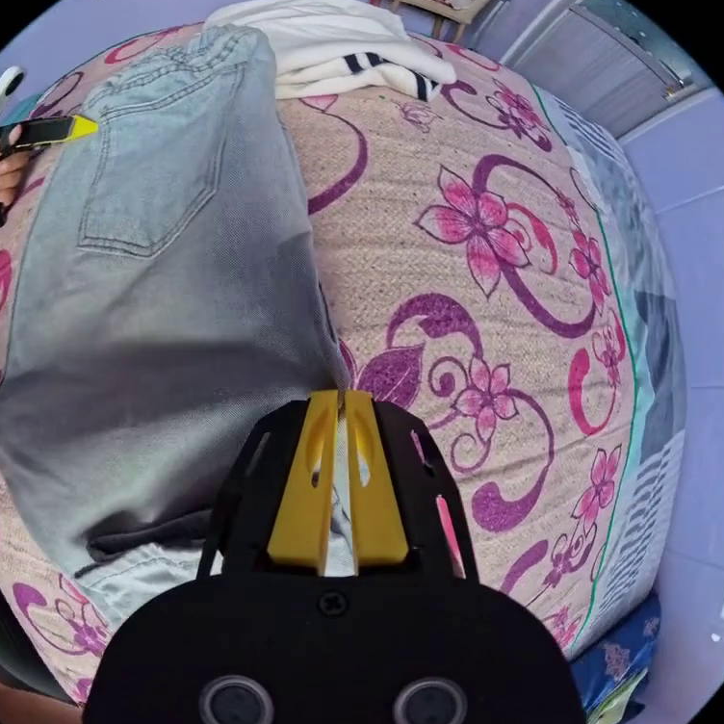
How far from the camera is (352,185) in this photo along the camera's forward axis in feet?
0.739

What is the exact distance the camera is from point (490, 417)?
0.231 meters

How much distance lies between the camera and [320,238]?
0.208m

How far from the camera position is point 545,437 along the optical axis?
248mm

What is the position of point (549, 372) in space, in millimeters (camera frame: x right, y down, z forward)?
(204, 5, 257)

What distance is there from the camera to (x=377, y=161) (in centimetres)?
23.6

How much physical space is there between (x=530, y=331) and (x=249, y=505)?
0.291 m

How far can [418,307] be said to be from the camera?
0.737 feet

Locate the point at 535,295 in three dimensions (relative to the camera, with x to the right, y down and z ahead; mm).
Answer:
(191, -78, 264)

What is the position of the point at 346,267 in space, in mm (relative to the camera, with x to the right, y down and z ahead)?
(-12, -78, 216)

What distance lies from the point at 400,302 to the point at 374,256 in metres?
0.045

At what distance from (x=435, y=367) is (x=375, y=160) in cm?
21.3

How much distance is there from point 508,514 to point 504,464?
5.9 cm

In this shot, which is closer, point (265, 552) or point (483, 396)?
point (265, 552)

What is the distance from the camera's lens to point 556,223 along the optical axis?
0.976 feet

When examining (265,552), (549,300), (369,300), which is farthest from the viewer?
(549,300)

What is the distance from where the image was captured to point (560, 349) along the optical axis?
26.6cm

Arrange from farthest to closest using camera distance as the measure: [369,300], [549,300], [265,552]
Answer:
[549,300], [369,300], [265,552]

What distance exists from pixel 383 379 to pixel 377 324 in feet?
0.142

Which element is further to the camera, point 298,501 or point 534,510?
point 534,510

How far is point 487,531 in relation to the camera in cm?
22.3

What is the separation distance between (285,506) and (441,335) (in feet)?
0.637

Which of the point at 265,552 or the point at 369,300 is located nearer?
the point at 265,552
